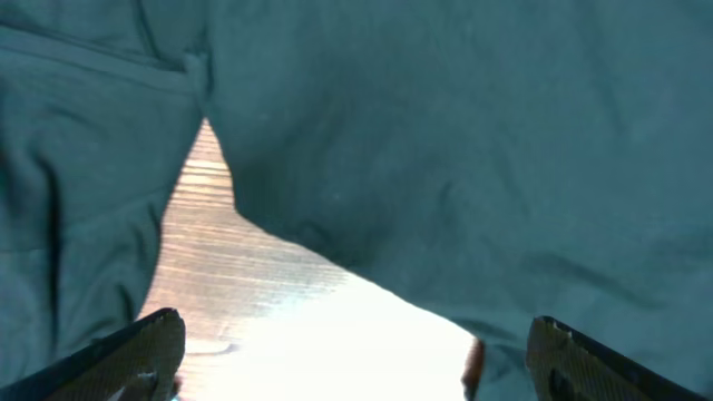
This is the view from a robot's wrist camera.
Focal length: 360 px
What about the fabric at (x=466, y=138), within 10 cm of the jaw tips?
No

